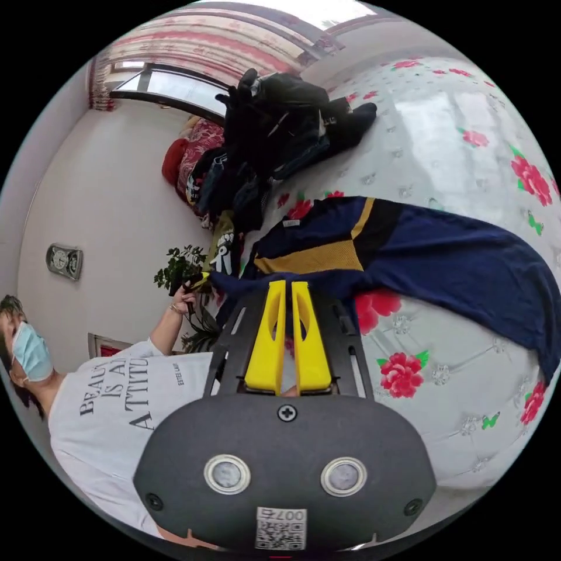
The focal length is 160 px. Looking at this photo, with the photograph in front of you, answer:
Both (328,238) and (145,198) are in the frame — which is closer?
(328,238)

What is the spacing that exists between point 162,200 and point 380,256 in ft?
6.18

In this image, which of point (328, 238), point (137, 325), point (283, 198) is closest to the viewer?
point (328, 238)

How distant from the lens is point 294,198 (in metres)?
0.64

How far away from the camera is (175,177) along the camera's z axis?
1173mm

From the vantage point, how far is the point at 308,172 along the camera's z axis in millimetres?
597

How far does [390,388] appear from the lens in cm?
22.2

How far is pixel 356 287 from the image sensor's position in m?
0.33

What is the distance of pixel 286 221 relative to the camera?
0.58 m

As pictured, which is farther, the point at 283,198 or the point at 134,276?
the point at 134,276

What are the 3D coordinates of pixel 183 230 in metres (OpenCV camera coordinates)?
(-1.008, -0.568, 1.458)

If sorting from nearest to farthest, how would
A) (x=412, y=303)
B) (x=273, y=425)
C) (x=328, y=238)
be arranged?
(x=273, y=425) → (x=412, y=303) → (x=328, y=238)

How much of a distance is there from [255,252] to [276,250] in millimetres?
157

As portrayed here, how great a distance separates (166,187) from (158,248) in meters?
0.66

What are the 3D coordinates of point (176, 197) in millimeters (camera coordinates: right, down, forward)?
(-1107, -927, 1362)

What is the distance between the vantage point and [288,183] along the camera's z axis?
2.312 feet

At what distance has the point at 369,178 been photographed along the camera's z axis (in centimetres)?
35.8

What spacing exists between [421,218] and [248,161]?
70.8 centimetres

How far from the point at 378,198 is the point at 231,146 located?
0.62 m

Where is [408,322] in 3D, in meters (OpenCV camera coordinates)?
(0.226, 0.064, 0.235)

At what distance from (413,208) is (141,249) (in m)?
1.83

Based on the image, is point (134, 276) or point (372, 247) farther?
point (134, 276)

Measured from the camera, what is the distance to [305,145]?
0.45 meters
